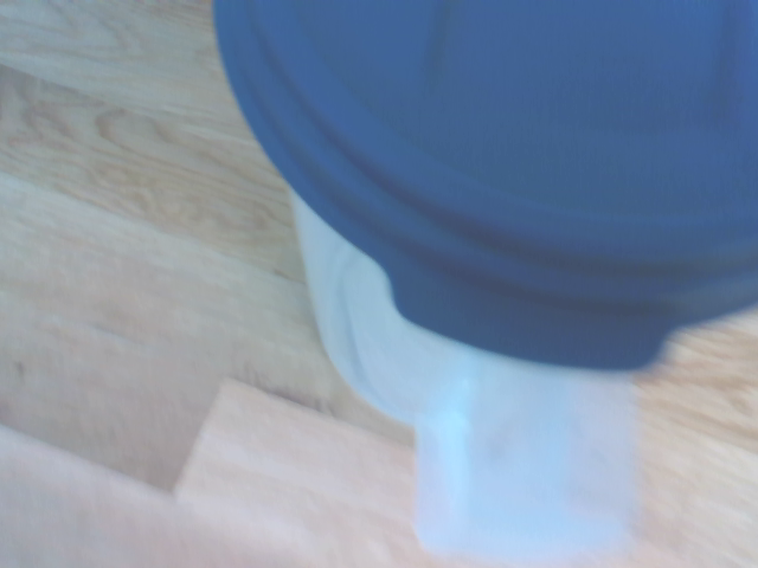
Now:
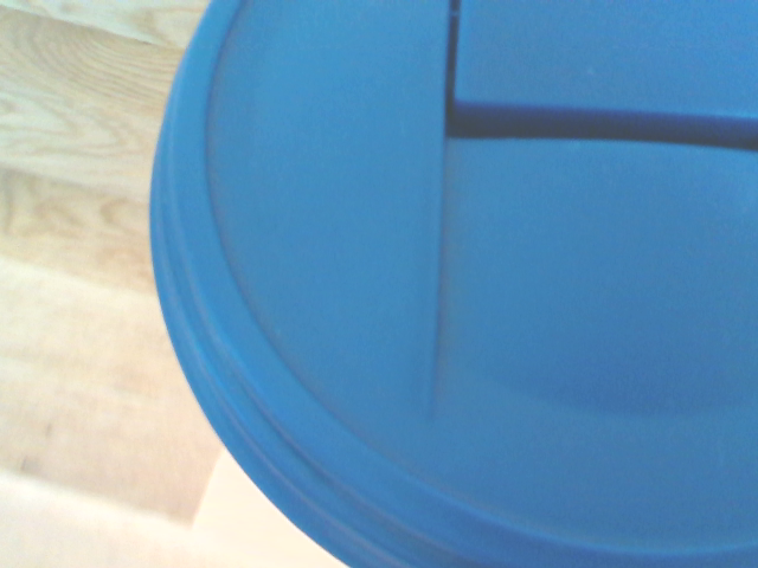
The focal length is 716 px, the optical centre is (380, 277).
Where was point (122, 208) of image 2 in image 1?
[119, 120]
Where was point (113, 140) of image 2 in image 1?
[115, 41]
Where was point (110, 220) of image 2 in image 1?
[105, 133]
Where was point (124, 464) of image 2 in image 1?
[101, 415]
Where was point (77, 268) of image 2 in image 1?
[64, 186]
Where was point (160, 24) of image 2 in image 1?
out of view
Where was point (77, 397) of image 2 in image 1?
[54, 334]
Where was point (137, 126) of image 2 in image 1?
[145, 27]
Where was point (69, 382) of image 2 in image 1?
[46, 317]
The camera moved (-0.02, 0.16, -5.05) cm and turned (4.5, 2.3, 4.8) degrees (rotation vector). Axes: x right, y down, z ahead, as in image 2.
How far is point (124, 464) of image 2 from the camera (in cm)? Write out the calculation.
Same point in image 1: (101, 415)
Lens distortion: small
Corrected for the turn = (101, 415) rotated by (-4.5, -2.3, -4.8) degrees = (77, 502)
Disparity in x = 77 − 124 = -47 px
Pixels from centre = 77 − 380 = -303 px
Depth = (focal length × move right − pixels from centre × move ahead) / disparity = (716 × (-0.02) − (-303) × (-5.05)) / (-47) = (-14.32 − 1530.15) / (-47) = -1544.47 / (-47) = 32.9 cm
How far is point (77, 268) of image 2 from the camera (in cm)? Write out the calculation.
Same point in image 1: (64, 186)
Lens distortion: small
Corrected for the turn = (64, 186) rotated by (-4.5, -2.3, -4.8) degrees = (27, 270)
Disparity in x = 27 − 77 = -50 px
Pixels from centre = 27 − 380 = -353 px
Depth = (focal length × move right − pixels from centre × move ahead) / disparity = (716 × (-0.02) − (-353) × (-5.05)) / (-50) = (-14.32 − 1782.65) / (-50) = -1796.97 / (-50) = 35.9 cm
